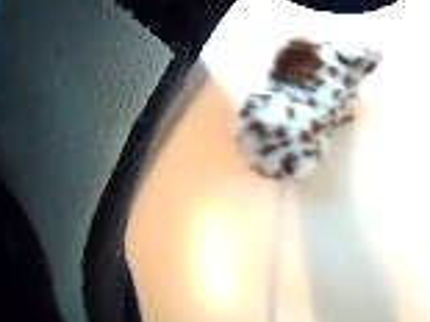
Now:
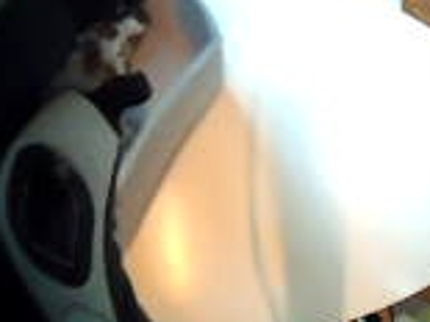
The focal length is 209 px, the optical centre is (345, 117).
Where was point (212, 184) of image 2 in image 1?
[200, 203]
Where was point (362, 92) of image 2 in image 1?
[412, 70]
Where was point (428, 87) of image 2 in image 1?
out of view
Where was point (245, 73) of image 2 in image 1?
[248, 52]
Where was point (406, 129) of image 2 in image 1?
out of view
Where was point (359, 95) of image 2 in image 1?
[409, 74]
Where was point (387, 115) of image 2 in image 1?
out of view
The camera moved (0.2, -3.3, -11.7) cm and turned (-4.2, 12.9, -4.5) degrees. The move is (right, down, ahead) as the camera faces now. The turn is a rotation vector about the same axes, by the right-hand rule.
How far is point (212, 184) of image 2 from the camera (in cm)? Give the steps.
Same point in image 1: (200, 203)
Lens distortion: too large to triangulate
Estimated depth ≈ 26.1 cm
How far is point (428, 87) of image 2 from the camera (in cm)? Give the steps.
Same point in image 1: out of view, so can't triangulate
Estimated depth ≈ 50.4 cm
